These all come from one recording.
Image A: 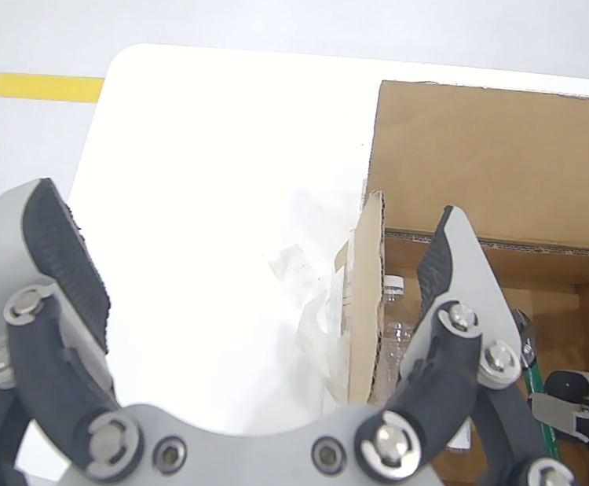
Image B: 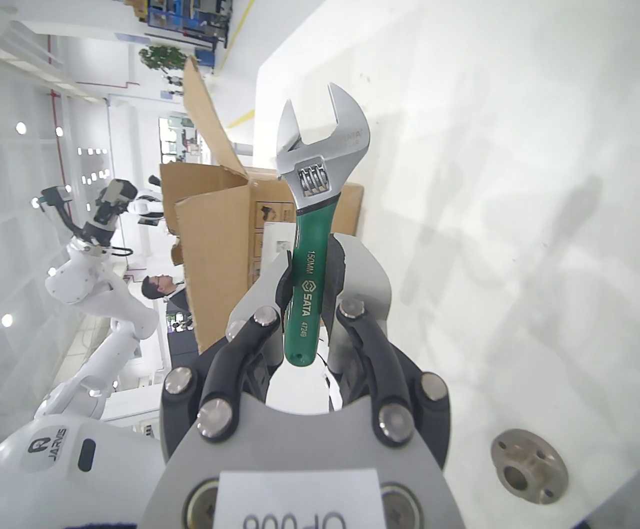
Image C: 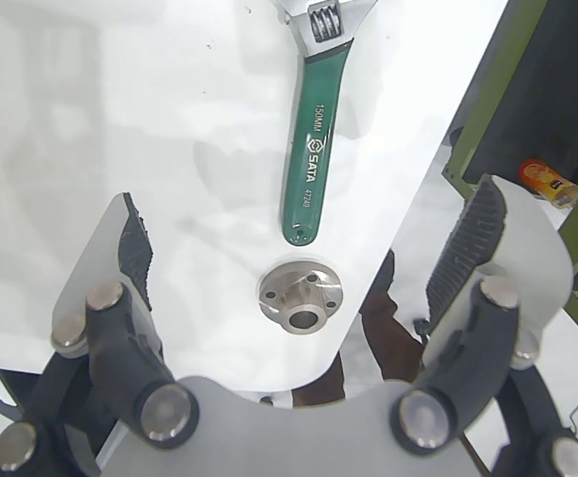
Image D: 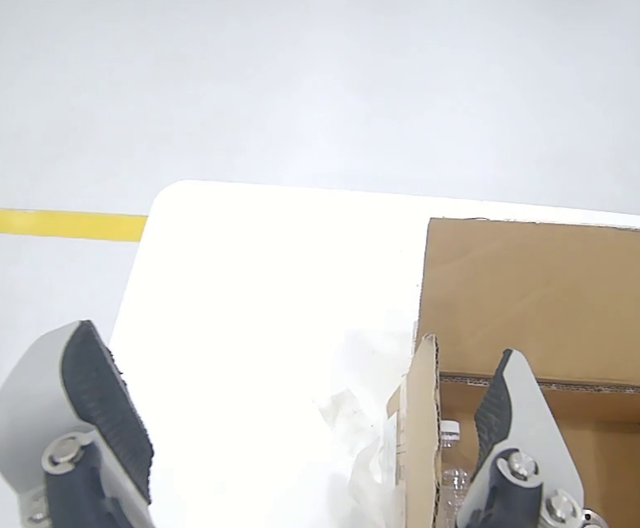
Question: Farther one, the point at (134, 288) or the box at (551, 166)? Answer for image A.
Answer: the point at (134, 288)

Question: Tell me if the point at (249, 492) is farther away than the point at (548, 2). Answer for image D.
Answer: no

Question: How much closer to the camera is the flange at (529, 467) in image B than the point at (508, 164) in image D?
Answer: 123.0 cm

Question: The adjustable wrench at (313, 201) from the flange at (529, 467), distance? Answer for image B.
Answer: 23.8 cm

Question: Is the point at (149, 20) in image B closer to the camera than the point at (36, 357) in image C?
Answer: no

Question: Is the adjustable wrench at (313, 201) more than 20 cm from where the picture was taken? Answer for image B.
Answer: no

